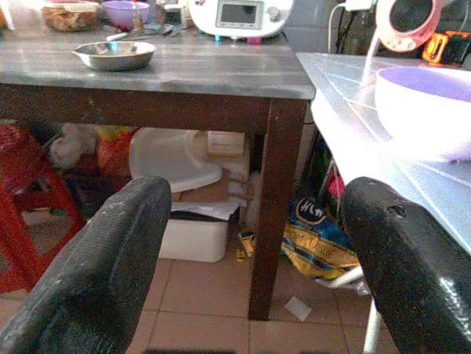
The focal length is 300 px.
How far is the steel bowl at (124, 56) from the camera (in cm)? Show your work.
Real size ≈ 11.7 cm
Endpoints: (78, 56), (151, 56)
Apparent size = 151 - 78 = 73 px
Depth = focal length × real size / apparent size = 300 × 11.7 / 73 = 48.1 cm
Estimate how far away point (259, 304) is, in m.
0.832
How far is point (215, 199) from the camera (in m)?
0.927
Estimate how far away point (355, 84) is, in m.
0.494
